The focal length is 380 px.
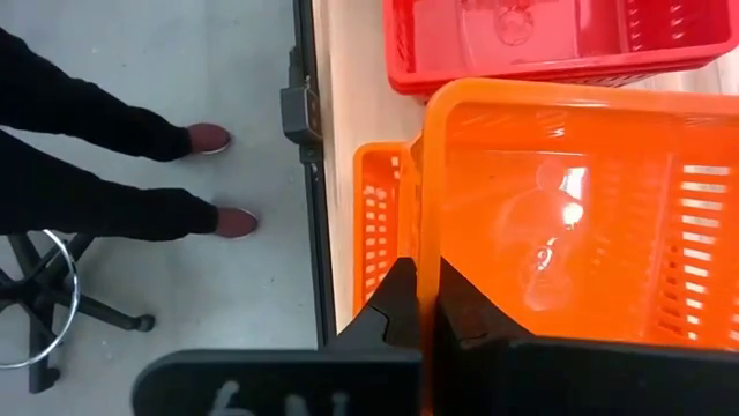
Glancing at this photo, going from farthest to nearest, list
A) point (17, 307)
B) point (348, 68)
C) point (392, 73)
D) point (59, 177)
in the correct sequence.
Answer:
1. point (17, 307)
2. point (59, 177)
3. point (348, 68)
4. point (392, 73)

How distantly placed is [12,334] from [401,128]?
5.280 feet

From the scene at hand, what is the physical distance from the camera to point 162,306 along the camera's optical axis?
48.10 inches

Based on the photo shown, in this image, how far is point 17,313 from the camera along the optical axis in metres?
1.212

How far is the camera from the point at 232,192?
1.225 m

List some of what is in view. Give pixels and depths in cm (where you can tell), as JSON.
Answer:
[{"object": "orange basket", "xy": [554, 220]}, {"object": "stool", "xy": [46, 302], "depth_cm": 116.5}]

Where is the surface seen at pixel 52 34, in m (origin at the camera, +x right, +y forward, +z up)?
(-1.150, 1.327, 0.633)

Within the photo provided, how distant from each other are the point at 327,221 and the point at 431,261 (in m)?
0.307

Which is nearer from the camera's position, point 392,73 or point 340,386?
point 340,386

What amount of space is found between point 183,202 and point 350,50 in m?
0.956

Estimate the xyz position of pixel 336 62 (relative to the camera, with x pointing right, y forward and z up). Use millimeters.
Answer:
(-24, 256, 101)

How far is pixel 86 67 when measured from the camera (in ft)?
4.282

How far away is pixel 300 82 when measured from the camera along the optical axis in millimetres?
364

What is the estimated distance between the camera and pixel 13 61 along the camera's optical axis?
613 millimetres

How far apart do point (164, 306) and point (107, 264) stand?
9.93 inches

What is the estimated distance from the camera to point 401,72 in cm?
18.7

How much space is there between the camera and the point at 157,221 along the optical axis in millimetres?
968
